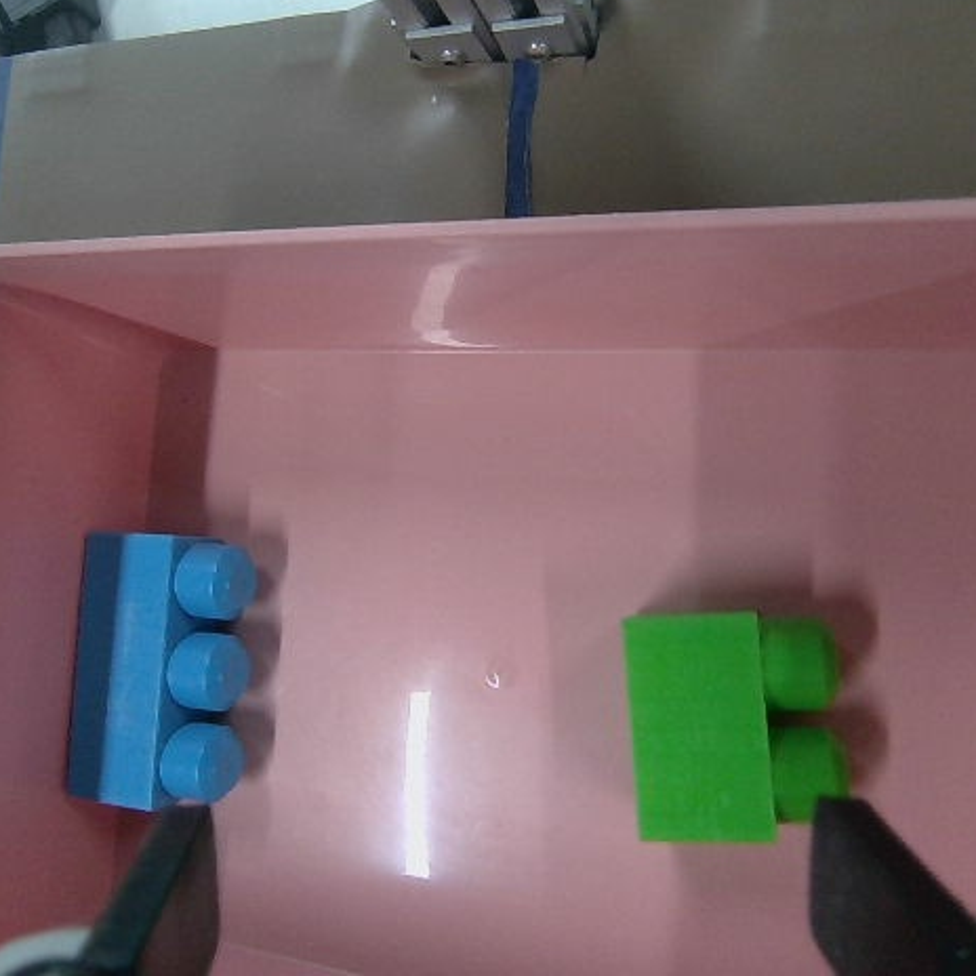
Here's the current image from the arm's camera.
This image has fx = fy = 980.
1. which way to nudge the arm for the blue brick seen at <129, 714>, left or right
left
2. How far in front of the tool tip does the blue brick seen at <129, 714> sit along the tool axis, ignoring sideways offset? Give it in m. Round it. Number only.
0.18
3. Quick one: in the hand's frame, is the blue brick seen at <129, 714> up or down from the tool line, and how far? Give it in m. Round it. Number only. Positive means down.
0.05
